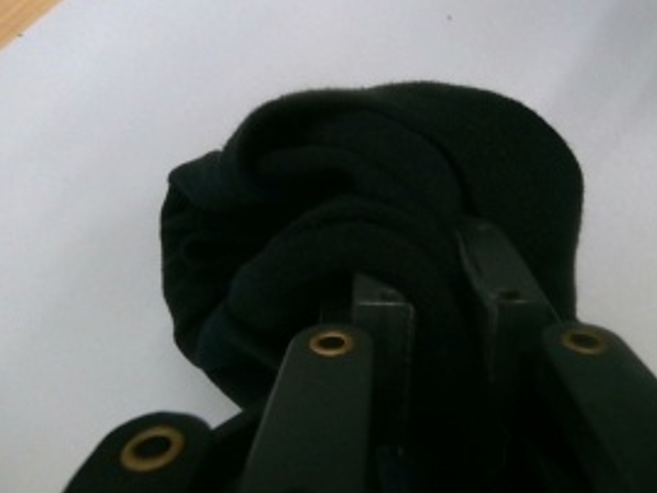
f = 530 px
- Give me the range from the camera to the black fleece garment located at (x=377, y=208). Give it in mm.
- 97 millimetres
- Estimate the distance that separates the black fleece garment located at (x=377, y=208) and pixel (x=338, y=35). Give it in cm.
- 25.7 centimetres
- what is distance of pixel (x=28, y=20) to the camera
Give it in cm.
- 35.8 centimetres
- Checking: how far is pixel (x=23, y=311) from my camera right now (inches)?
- 11.0 inches
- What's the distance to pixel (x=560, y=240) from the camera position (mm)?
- 136 millimetres
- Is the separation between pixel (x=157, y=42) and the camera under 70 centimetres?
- Yes
